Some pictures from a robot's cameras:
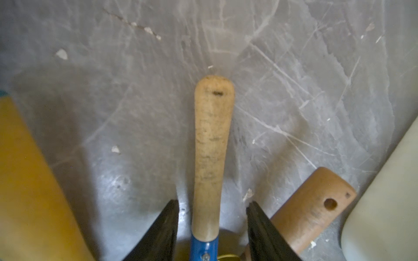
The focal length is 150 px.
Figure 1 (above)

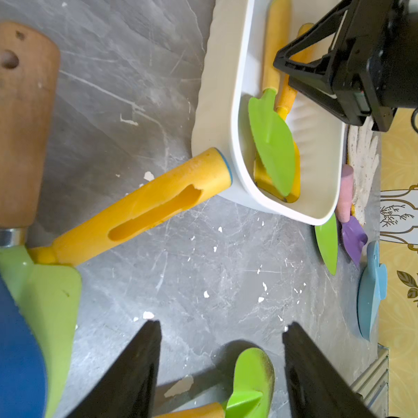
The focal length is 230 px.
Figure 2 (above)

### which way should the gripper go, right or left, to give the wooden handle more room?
Right

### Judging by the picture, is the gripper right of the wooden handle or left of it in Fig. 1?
Left

